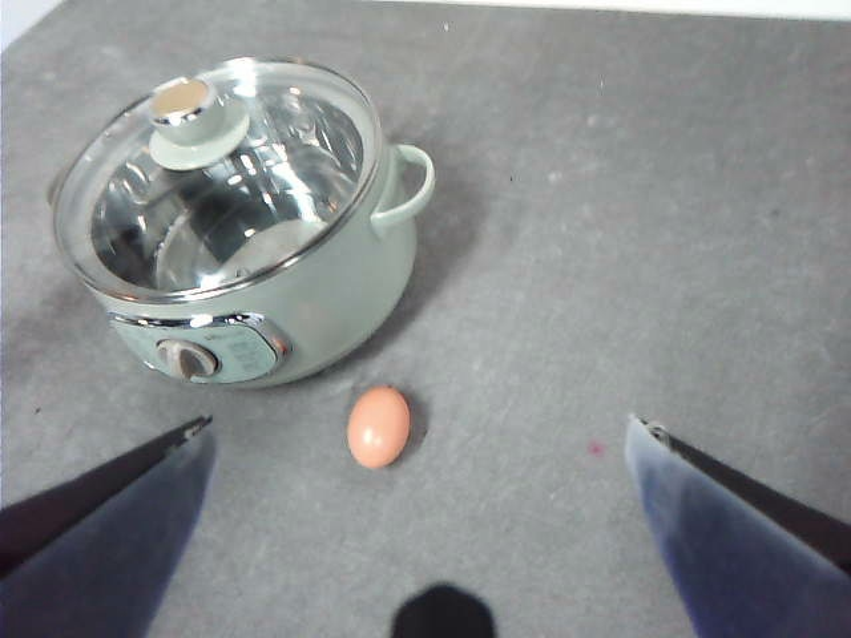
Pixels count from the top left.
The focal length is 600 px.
### For 'the gripper does not have the lid on its ___ side' to be accurate in the camera view, which word goes in the blank, left or right?
right

### To keep a tool well away from the lid, on which side of the small brown-orange egg at 379,419 should it wait, right or left in the image?
right

### With y measured downward from the top of the image, whose center has the higher y number, the lid or the small brown-orange egg at 379,419?
the small brown-orange egg

